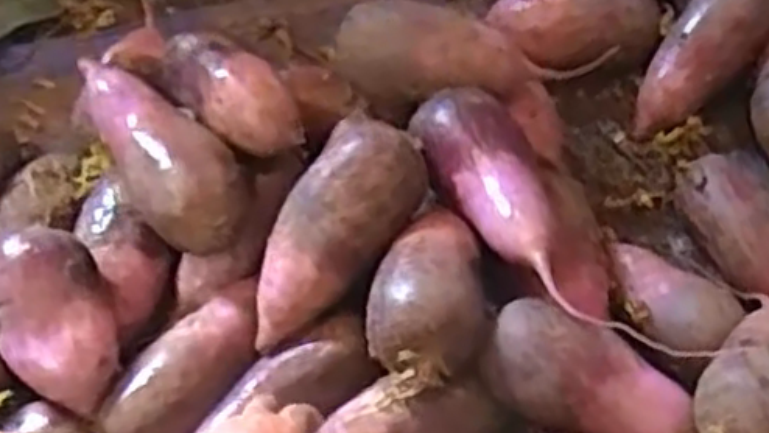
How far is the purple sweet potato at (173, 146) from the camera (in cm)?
70.7
